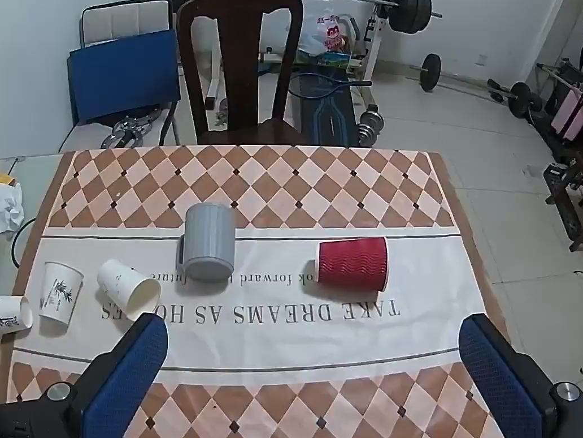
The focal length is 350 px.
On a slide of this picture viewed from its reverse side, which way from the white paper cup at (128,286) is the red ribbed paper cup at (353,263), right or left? left
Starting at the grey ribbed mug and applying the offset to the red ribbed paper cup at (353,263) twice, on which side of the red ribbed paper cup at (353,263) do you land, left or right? right
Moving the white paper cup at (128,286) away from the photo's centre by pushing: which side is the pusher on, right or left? right
